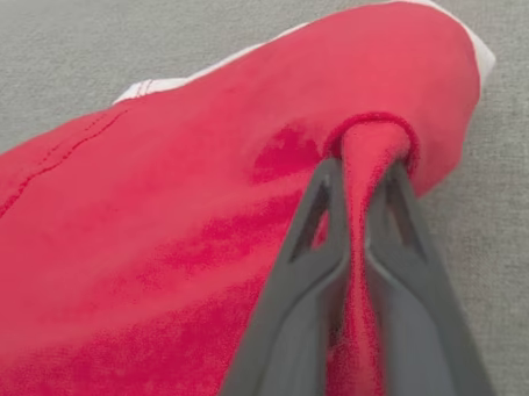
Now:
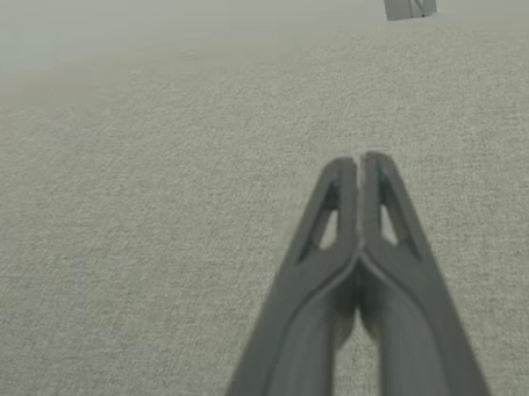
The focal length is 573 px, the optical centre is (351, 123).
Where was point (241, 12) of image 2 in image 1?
out of view
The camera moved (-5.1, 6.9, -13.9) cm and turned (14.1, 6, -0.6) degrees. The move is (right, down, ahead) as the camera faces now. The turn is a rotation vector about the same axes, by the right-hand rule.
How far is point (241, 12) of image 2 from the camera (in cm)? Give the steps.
In image 1: out of view, so can't triangulate
Estimated depth: about 83.2 cm
